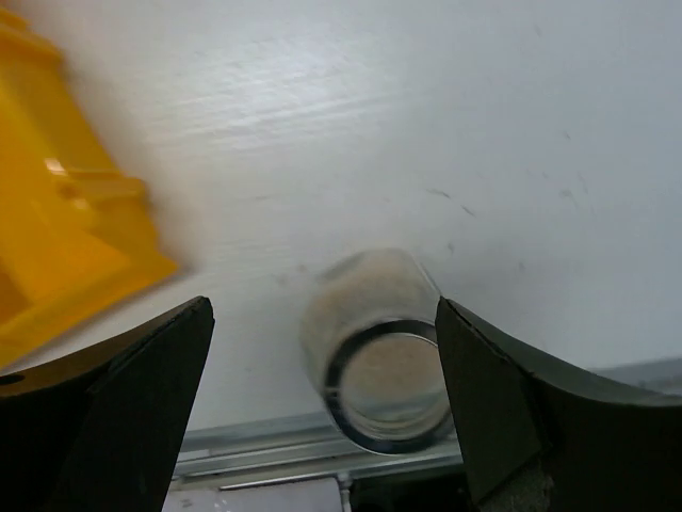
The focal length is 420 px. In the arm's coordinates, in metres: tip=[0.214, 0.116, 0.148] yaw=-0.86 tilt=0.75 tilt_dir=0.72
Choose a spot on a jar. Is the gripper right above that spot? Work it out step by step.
Jar: pixel (389, 363)
Where the gripper would land: (335, 259)
Gap right in the picture ≈ 0.028 m
Gap up in the picture ≈ -0.038 m
Picture right, in the arm's axes = (cos(yaw), sin(yaw)) = (cos(-0.86), sin(-0.86)) = (0.652, -0.758)
Picture up, in the arm's axes = (-sin(yaw), cos(yaw)) = (0.758, 0.652)
Move = gap right * picture right + gap up * picture up = 0.028 * (0.652, -0.758) + (-0.038) * (0.758, 0.652) = (-0.011, -0.046) m
Target = tip + move = (0.214, 0.116) + (-0.011, -0.046) = (0.203, 0.070) m
Length of the move = sqrt((-0.011)^2 + (-0.046)^2) = 0.047 m
Lined up (within 0.02 m)? 0.047 >= 0.02, so no
